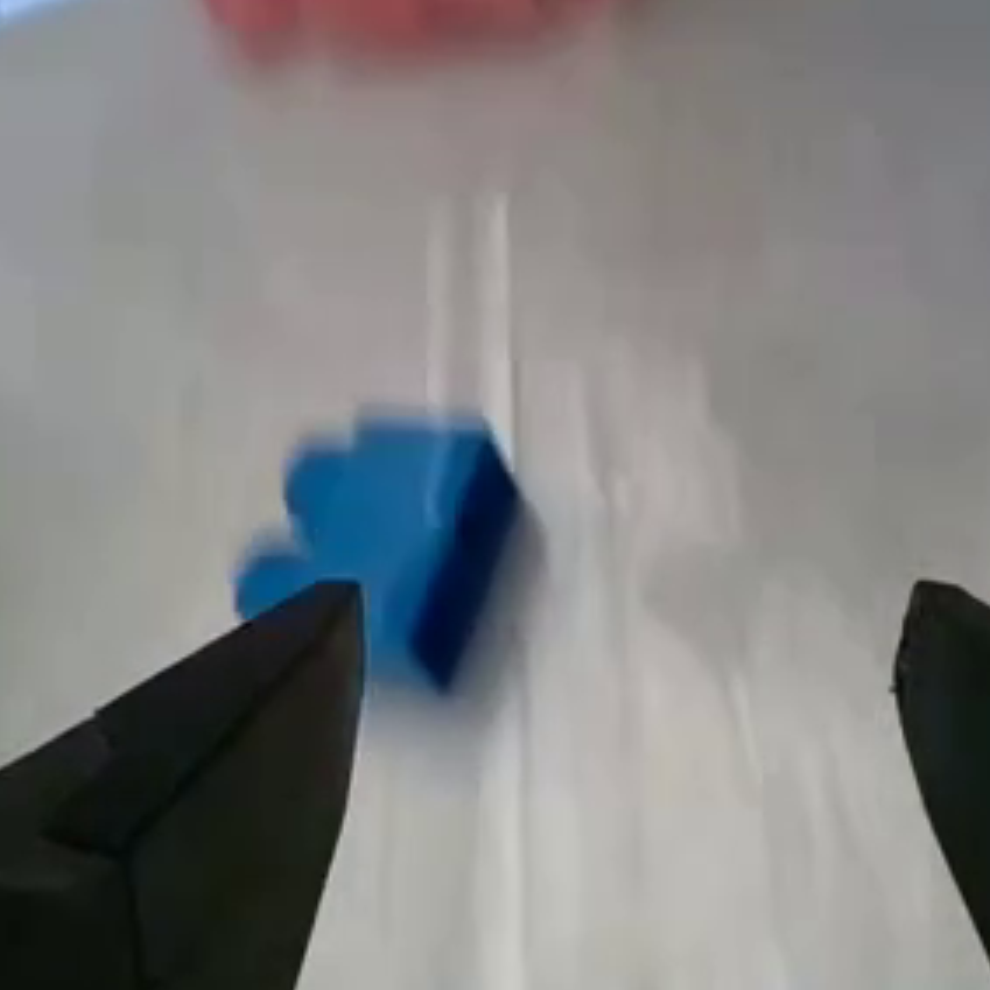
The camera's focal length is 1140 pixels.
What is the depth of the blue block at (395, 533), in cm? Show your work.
Real size ≈ 5.7 cm
Edge pixels: (284, 486), (490, 574)
Apparent size = sqrt((490 - 284)^2 + (574 - 486)^2) = 224 px
Distance from the camera = focal length * real size / apparent size = 1140 * 5.7 / 224 = 29.0 cm
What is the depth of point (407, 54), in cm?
43.7
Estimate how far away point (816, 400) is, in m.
0.291
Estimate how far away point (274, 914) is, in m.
0.083
